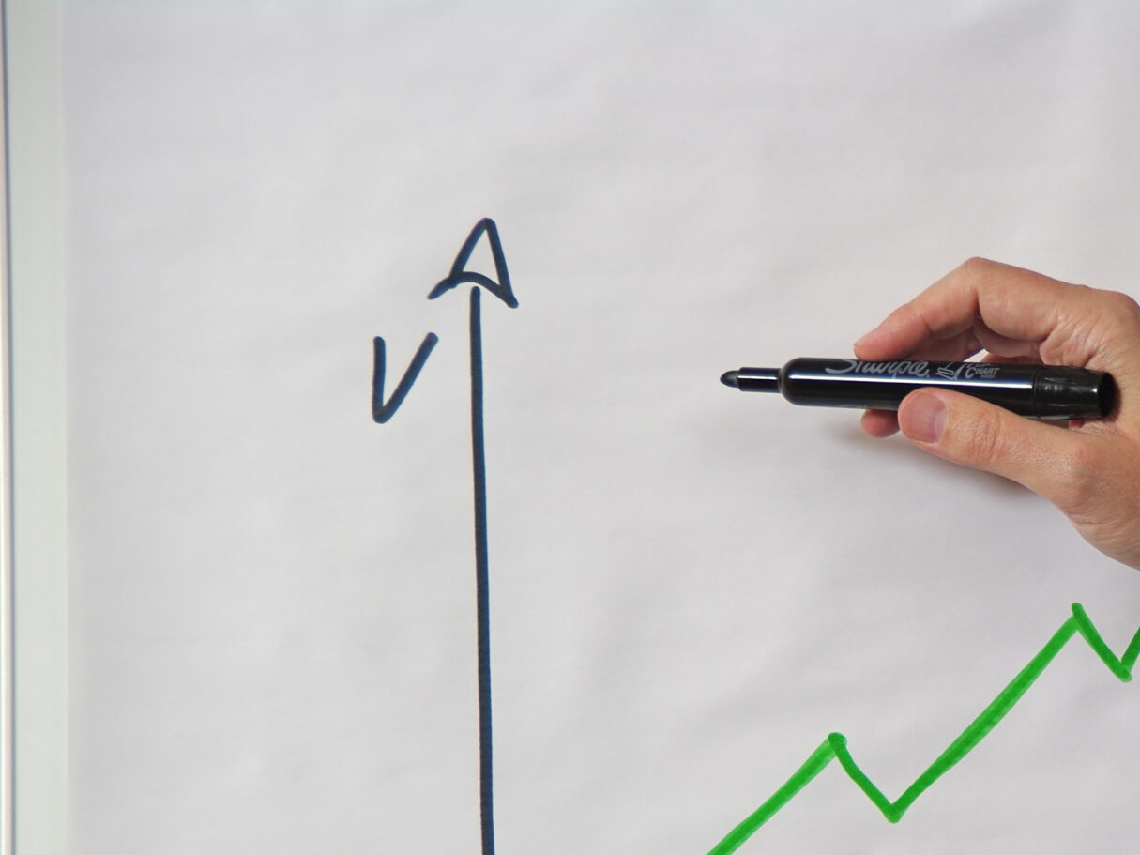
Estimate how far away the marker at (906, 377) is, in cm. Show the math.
Edges: (719, 377), (1118, 399)
Actual size across the line of sight: about 13.7 cm
Size in pixels = sqrt((1118 - 719)^2 + (399 - 377)^2) = 400 px
Focal length: about 10940 px
Distance from the camera = focal length * actual size / size in pixels = 10940 * 13.7 / 400 = 374.7 cm
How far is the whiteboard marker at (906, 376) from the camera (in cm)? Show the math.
Edges: (721, 378), (1116, 394)
Actual size across the line of sight: about 13.5 cm
Size in pixels = sqrt((1116 - 721)^2 + (394 - 378)^2) = 395 px
Distance from the camera = focal length * actual size / size in pixels = 10940 * 13.5 / 395 = 373.9 cm
